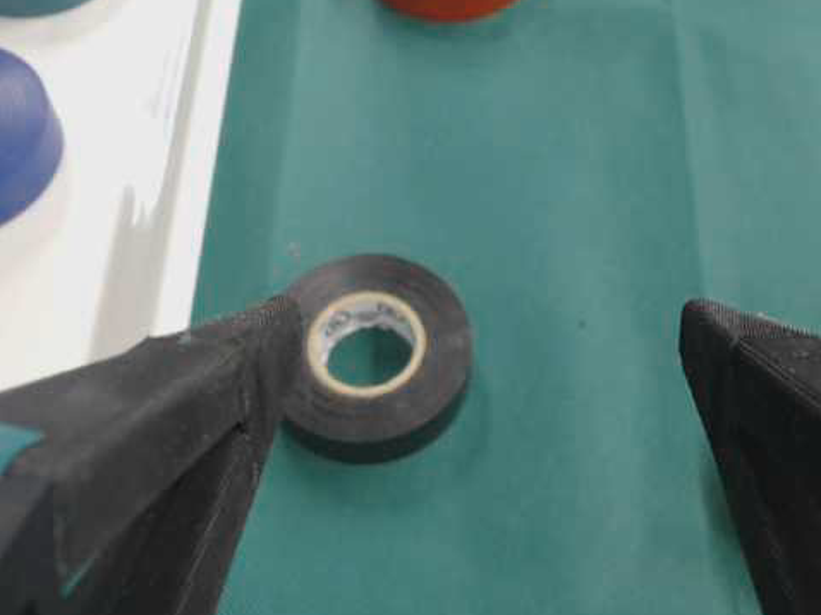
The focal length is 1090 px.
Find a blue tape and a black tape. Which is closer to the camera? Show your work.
Blue tape: pixel (2, 129), depth ~ 37.6 cm
Black tape: pixel (358, 425), depth ~ 32.7 cm
Comparison: 32.7 < 37.6
Closer to the camera: black tape
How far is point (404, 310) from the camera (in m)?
0.347
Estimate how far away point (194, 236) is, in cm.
33.6
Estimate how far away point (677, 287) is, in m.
0.375
